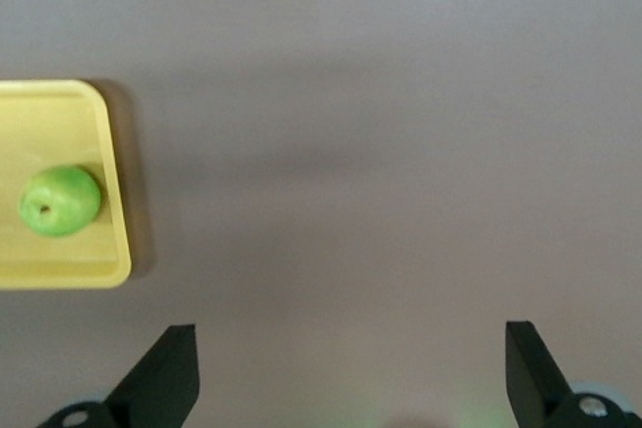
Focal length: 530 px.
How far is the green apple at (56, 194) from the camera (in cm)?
60.8
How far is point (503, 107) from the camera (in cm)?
61.7
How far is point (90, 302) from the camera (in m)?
0.702
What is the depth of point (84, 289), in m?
0.695
